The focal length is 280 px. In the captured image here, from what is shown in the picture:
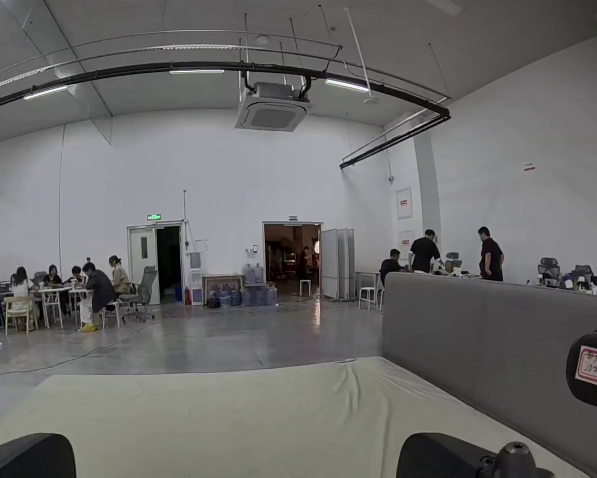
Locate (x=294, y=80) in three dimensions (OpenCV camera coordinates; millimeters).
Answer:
(70, -3704, 6124)

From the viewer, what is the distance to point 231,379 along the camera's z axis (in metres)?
1.252

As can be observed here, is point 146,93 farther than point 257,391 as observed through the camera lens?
Yes

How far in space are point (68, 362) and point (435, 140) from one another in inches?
394.78

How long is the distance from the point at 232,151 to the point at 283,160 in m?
1.435

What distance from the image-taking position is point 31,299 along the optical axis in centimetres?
344.8

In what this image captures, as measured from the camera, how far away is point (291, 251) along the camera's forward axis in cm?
848.7

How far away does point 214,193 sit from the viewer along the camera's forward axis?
723.6 cm

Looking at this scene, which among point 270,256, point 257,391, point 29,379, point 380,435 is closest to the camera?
point 380,435

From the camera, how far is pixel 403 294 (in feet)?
4.898

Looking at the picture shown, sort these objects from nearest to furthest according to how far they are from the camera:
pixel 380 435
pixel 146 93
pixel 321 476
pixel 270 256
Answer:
pixel 321 476 < pixel 380 435 < pixel 146 93 < pixel 270 256

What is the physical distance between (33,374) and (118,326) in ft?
8.024

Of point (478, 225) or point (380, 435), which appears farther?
point (478, 225)

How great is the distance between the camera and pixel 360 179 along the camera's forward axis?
879.2 centimetres

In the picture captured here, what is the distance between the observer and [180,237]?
6837 mm

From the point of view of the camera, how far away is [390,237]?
8.973m

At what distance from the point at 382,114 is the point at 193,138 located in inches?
219.40

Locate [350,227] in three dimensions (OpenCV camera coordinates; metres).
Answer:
(1.566, -0.375, 8.518)

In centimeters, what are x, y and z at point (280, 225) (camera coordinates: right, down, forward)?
(-48.4, -36.8, 787.7)

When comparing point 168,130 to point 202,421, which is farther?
point 168,130

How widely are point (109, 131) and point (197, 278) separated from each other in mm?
4759

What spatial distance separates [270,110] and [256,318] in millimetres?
3696

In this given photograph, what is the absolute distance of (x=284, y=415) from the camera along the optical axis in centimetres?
94.1
